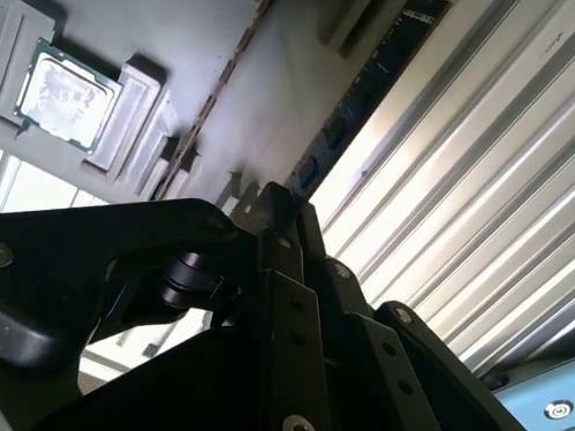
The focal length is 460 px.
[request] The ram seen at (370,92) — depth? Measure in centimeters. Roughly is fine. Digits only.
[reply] 13
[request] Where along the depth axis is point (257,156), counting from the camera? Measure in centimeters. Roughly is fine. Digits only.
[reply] 22
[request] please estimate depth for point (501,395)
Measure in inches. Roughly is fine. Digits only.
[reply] 11
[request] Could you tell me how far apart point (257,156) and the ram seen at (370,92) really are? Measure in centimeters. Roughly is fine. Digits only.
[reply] 10
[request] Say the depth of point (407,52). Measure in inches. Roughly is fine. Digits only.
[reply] 5
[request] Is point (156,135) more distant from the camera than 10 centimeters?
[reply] Yes
